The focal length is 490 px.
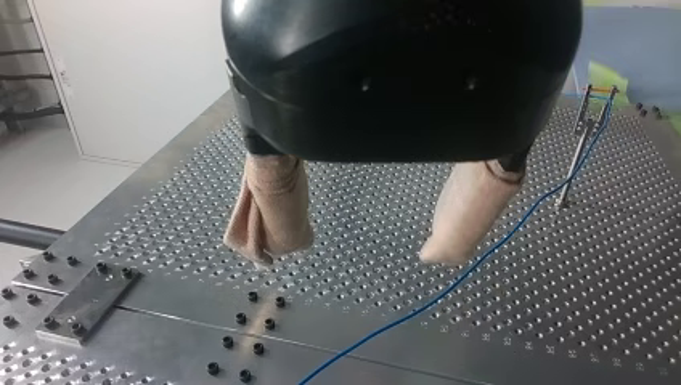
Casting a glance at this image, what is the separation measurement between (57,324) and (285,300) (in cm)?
21.5

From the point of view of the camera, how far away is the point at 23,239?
622mm

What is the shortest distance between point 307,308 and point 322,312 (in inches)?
0.60

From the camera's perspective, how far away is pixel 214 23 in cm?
151.5

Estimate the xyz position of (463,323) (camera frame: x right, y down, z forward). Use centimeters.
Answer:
(11.6, 11.5, 48.5)

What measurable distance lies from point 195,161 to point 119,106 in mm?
1269

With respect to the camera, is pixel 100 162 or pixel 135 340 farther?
pixel 100 162

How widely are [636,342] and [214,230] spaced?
469mm

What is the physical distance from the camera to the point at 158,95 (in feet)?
5.655

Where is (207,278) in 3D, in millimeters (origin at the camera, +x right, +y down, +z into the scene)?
(-149, 76, 526)

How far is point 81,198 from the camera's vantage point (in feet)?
5.810

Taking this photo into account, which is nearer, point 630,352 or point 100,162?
point 630,352

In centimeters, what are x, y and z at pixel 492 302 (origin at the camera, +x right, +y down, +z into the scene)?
(15.2, 9.9, 51.0)

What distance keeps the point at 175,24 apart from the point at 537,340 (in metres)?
1.481

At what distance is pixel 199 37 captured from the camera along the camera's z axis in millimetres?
1557

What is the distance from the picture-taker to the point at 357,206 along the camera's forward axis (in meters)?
0.649

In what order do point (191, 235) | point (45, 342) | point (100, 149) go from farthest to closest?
point (100, 149) > point (191, 235) > point (45, 342)

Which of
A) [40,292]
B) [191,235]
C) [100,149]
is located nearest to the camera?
[40,292]

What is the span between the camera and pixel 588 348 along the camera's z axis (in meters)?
0.465

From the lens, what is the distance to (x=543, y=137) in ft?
2.731

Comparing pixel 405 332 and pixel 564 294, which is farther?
pixel 564 294

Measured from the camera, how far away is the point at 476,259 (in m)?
0.569

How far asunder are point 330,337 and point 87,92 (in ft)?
5.645
